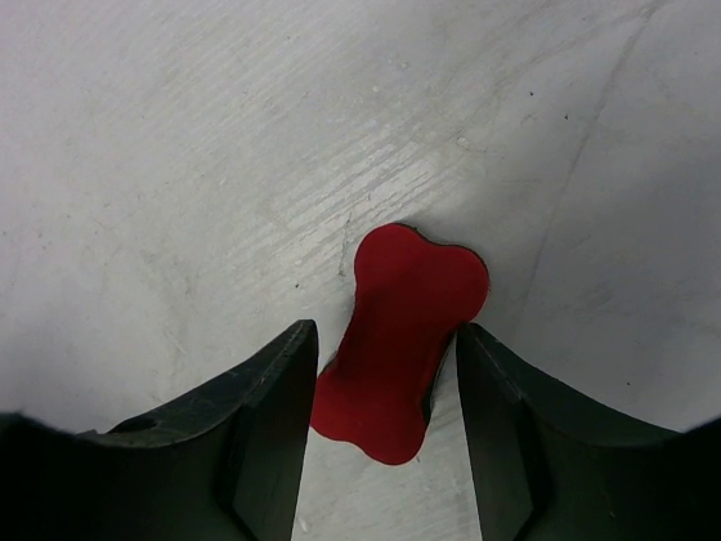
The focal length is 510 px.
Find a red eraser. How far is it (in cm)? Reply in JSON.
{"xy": [420, 286], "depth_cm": 15.2}
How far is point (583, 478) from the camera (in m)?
0.052
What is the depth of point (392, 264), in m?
0.152
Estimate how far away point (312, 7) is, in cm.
15.5
